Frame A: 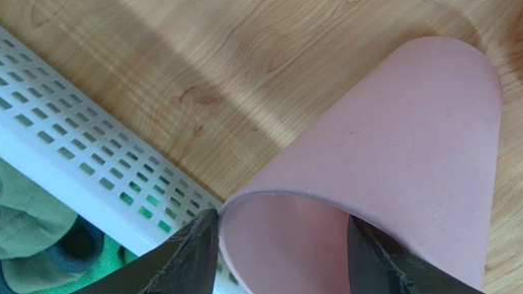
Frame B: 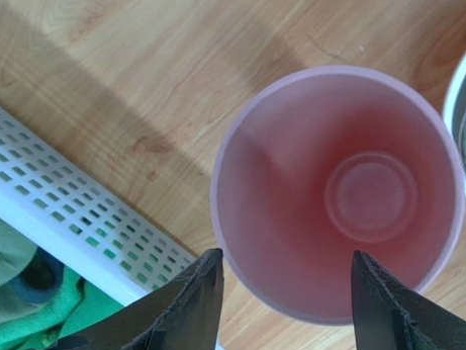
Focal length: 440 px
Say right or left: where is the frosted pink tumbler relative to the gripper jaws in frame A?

right

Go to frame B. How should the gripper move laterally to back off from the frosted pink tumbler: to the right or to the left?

left

